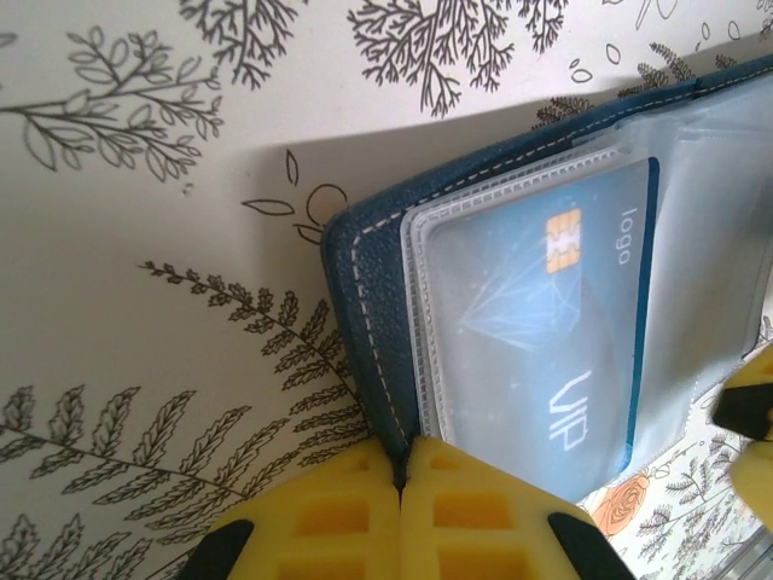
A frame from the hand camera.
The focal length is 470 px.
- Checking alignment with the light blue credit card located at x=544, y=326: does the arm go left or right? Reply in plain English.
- To grasp the light blue credit card located at x=544, y=326, the jaws have to slide right.
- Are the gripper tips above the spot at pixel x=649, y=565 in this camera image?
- Yes.
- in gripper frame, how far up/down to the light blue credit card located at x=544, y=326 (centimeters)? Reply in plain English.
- In the gripper's own frame, the vertical correction needed to align with the light blue credit card located at x=544, y=326 is 2.5 centimetres up.
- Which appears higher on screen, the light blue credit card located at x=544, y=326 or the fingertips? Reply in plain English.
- The light blue credit card located at x=544, y=326 is higher in the image.
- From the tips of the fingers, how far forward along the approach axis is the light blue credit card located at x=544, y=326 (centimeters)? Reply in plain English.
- The fingertips would draw level with the light blue credit card located at x=544, y=326 after a forward move of 1.1 centimetres.
